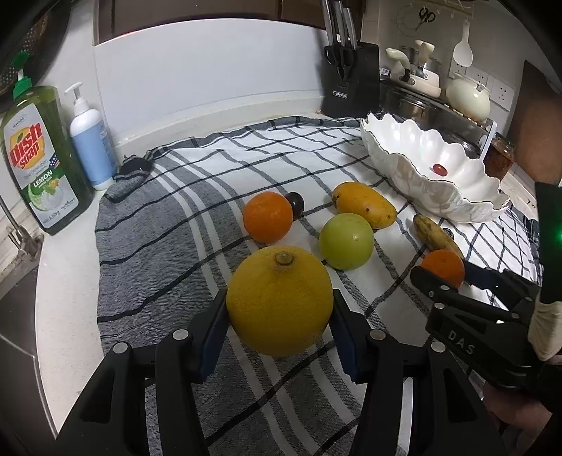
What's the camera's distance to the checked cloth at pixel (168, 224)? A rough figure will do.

The camera is 216mm from the checked cloth at pixel (168, 224).

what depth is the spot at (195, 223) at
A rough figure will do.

That's 218mm.

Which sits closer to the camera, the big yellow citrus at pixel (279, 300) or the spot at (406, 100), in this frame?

It's the big yellow citrus at pixel (279, 300).

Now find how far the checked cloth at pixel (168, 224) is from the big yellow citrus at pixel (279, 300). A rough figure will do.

Straight line: 184mm.

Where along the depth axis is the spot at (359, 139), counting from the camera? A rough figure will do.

397mm from the camera.

